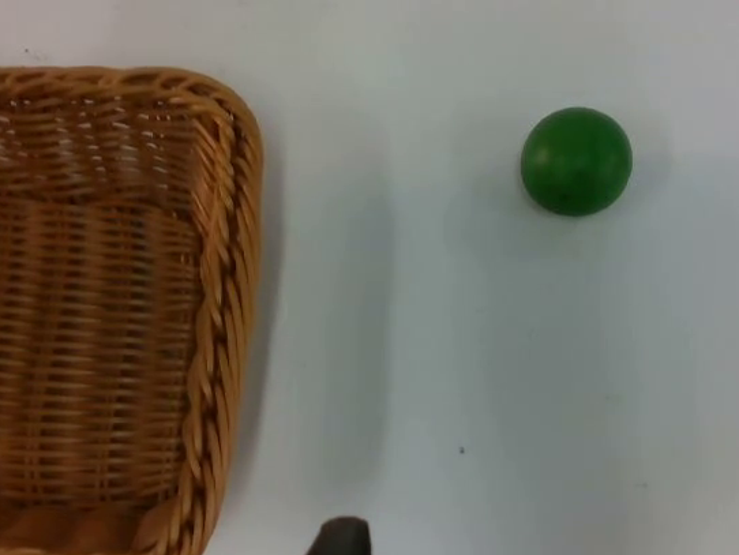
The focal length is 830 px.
Find the depth of the green ball. In m, please. Reply in plain English. It's about 0.331 m away.
Is the width of the green ball above 0.078 m? No.
